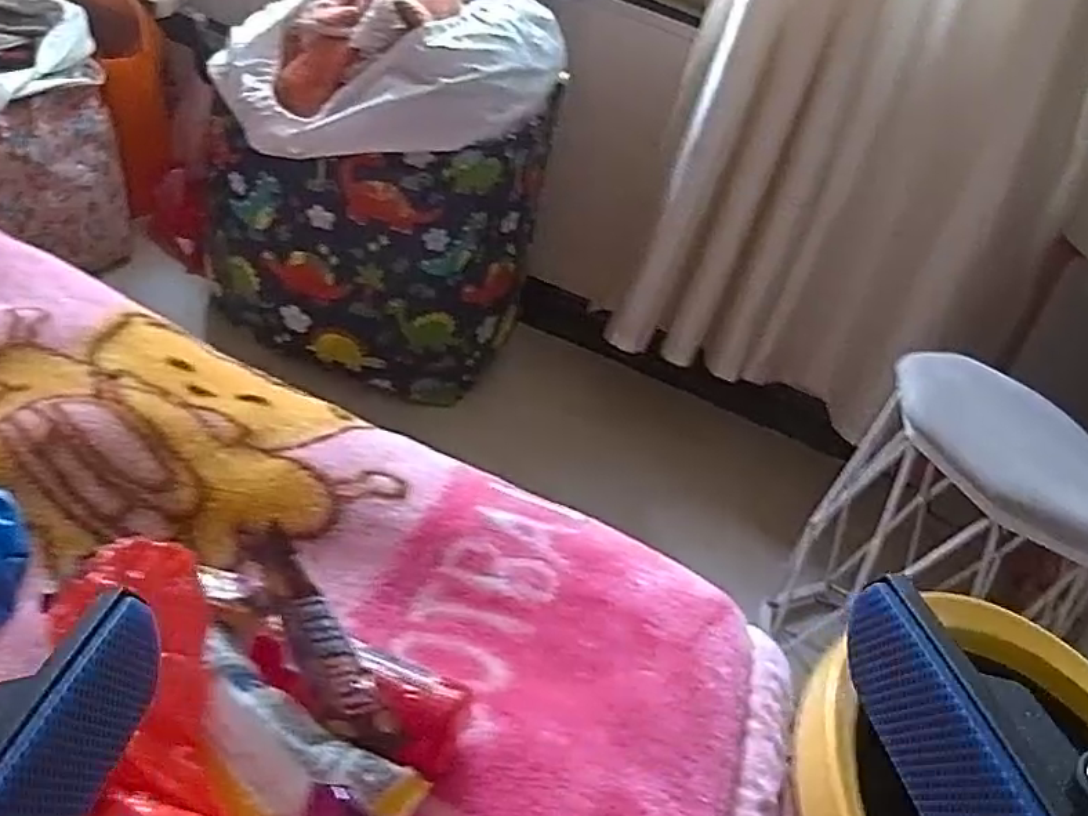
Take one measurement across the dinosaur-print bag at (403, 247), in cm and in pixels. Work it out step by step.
Physical size ≈ 49.9 cm
Opposite edges: (209, 247), (528, 247)
Size in pixels = 528 - 209 = 319 px
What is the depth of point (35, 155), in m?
1.15
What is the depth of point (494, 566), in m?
0.36
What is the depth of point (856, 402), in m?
1.39
